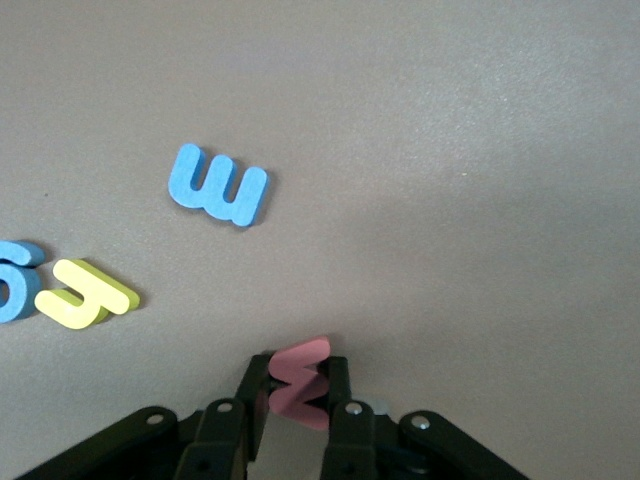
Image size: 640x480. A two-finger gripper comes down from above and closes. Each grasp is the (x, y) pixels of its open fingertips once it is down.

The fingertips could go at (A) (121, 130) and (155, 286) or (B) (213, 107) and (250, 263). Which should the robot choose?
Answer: B

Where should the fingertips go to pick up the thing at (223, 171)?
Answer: [[203, 242], [238, 132]]

